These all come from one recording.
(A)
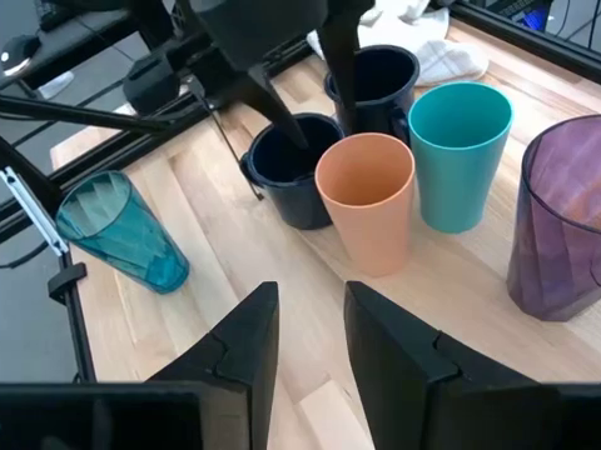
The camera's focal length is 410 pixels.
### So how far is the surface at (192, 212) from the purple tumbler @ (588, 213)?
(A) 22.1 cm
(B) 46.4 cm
B

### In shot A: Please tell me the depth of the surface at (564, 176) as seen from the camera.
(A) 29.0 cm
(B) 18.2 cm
A

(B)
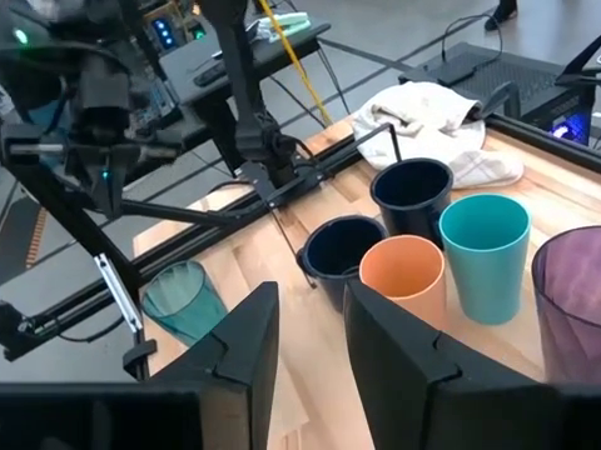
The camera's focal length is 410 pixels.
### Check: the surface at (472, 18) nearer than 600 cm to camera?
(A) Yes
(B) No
A

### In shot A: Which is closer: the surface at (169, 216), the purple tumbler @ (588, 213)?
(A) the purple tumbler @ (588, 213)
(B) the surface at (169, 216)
A

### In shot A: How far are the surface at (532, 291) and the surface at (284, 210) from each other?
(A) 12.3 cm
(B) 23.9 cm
B

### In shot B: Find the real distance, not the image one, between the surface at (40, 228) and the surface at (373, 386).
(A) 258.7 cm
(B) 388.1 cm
B

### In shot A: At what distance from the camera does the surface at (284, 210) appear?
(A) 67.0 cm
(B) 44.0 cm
B

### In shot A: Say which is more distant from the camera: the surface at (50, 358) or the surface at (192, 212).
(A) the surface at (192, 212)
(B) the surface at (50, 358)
B

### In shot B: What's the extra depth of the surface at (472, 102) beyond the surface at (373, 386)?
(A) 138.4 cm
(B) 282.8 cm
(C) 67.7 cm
C

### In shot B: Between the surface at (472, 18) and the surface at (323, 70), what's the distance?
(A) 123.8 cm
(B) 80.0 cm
A

